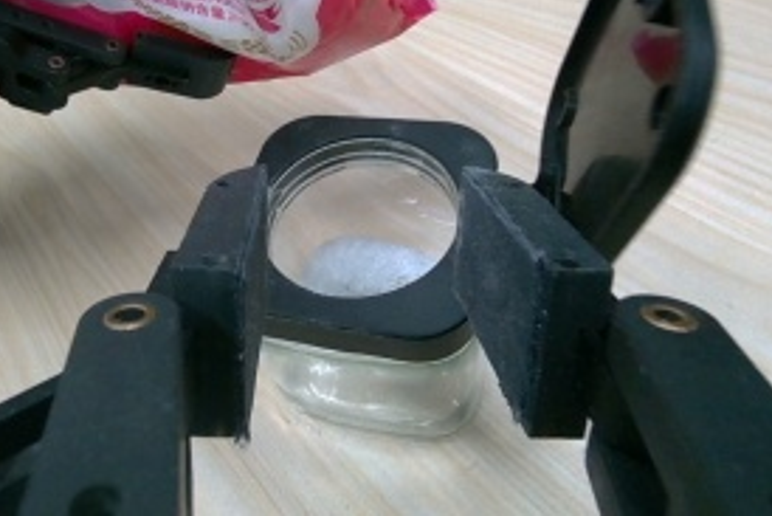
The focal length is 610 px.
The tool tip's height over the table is 13 cm.
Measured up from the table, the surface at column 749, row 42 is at 0 cm.
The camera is 22 cm above the table.
